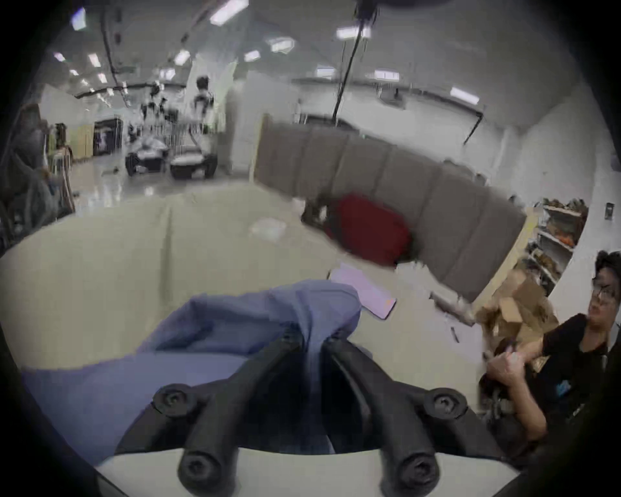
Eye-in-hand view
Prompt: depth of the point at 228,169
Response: It's about 99.3 in away.

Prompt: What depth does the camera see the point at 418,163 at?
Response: It's 17.0 in away.

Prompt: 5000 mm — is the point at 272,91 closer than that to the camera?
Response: yes

